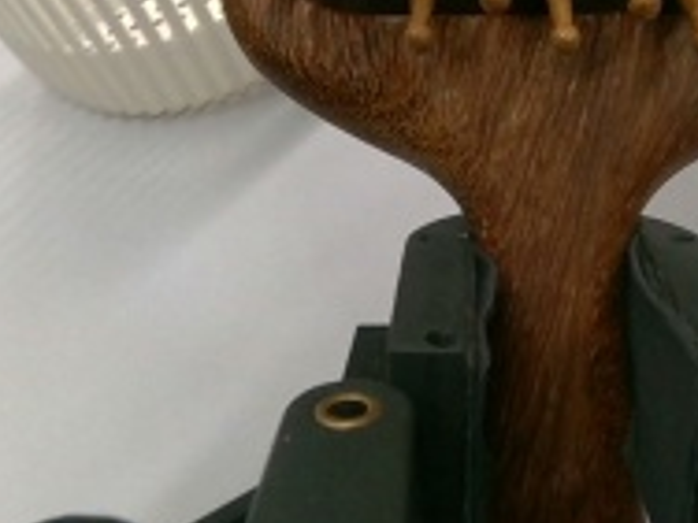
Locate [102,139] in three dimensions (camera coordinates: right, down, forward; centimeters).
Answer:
(-7.8, -4.0, 27.3)

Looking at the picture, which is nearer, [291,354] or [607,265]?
[607,265]

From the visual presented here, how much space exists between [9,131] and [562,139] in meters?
0.248

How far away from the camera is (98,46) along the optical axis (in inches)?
9.66

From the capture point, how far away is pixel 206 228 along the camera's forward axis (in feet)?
0.778

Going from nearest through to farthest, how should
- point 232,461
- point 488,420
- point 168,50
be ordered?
point 488,420 → point 232,461 → point 168,50

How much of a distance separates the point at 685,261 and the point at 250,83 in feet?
0.656

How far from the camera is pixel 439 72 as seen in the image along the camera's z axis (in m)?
0.083

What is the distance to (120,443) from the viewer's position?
20.3 cm

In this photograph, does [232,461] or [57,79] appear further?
[57,79]

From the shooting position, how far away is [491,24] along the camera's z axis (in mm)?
81

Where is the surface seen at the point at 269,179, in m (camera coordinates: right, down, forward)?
(-0.022, -0.024, 0.242)

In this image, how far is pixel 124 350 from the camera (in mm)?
219

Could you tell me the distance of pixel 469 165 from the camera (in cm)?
8.4

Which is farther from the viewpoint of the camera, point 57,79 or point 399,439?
point 57,79

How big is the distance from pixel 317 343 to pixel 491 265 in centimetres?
12.2

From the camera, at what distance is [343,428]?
0.068m

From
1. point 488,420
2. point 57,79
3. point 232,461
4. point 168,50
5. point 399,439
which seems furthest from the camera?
point 57,79

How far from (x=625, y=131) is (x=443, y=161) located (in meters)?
0.019

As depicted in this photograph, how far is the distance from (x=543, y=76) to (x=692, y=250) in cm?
2.6

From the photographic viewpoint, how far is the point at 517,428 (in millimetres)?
84

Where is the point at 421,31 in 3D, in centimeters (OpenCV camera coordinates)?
(0.7, -2.2, 7.7)

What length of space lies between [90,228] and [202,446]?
0.086 m
